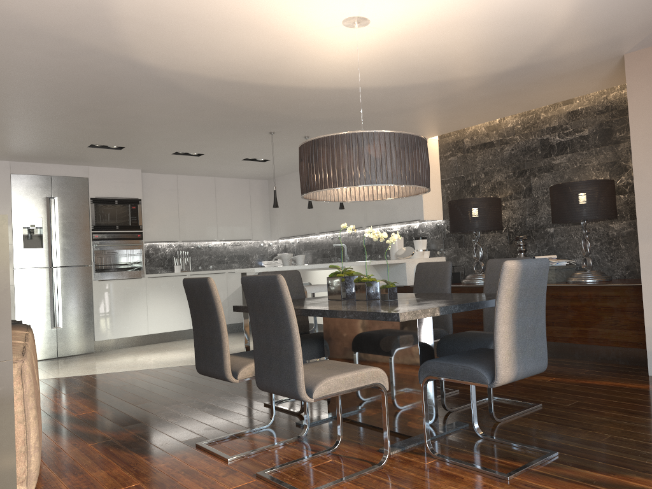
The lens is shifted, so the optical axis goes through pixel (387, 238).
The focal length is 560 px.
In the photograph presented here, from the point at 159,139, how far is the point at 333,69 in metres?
2.88

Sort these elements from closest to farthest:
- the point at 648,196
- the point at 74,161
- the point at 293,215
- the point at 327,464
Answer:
1. the point at 327,464
2. the point at 648,196
3. the point at 74,161
4. the point at 293,215

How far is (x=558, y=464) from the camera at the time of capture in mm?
2613

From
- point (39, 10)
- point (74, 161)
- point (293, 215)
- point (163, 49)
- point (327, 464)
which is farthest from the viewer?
point (293, 215)

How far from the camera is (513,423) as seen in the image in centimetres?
328

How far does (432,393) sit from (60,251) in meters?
6.14

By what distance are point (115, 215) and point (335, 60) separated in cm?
503

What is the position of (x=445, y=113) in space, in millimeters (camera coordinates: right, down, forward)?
(605, -1316, 5854)

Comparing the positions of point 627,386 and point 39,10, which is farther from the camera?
point 627,386

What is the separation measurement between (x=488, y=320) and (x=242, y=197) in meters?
6.40

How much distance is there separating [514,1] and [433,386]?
231 cm

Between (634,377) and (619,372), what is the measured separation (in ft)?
0.67

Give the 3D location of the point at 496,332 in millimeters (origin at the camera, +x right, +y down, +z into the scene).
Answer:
(488, 419, 2501)

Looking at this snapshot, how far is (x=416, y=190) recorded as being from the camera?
3.46 m

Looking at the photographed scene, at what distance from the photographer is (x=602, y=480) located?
241 centimetres

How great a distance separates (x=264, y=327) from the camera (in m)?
2.59

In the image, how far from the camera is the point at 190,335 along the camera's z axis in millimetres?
8359

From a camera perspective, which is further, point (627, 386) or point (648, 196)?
point (648, 196)

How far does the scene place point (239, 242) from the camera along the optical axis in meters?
9.58

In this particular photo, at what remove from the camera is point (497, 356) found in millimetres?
2499

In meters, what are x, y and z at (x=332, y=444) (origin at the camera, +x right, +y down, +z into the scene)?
(-0.30, 1.14, 3.09)

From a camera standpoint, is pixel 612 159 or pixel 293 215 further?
pixel 293 215

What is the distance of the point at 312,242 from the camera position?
9268 mm
